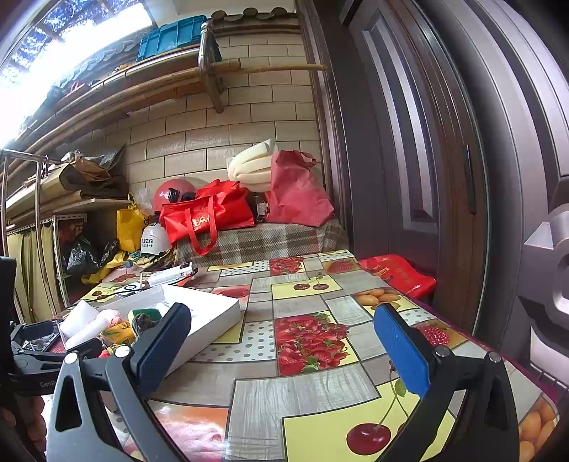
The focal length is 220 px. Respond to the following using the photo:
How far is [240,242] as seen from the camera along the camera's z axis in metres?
0.884

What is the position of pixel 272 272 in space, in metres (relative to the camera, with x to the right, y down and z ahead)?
(-0.030, 0.095, 0.648)

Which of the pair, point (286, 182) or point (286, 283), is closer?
point (286, 283)

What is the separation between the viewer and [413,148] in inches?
25.19

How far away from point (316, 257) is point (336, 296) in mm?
278

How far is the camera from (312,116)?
117.6 cm

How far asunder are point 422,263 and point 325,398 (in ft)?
2.224

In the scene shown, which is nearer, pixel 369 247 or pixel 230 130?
pixel 369 247

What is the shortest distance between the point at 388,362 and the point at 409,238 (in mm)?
665

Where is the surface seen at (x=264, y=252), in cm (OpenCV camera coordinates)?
(-7.3, 4.9, 88.6)

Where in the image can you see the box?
(210, 316)

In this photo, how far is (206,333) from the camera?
0.297m

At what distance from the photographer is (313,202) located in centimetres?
84.3

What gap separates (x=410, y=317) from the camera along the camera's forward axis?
0.298 metres

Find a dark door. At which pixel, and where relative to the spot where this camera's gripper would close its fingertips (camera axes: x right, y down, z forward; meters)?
(427, 160), offset (0.485, -0.304, 0.453)

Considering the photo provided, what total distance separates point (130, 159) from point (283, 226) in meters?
1.103

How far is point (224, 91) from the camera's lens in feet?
3.616

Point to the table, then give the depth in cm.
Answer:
[320, 387], 20.5 cm

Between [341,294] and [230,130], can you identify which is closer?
[341,294]

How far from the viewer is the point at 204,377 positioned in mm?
227
